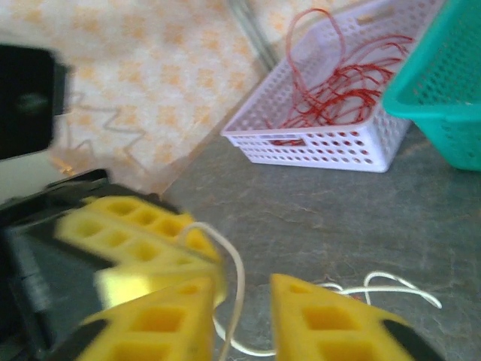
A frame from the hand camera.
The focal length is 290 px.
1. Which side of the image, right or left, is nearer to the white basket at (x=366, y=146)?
right
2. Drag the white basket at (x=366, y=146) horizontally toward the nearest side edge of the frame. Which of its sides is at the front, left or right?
right
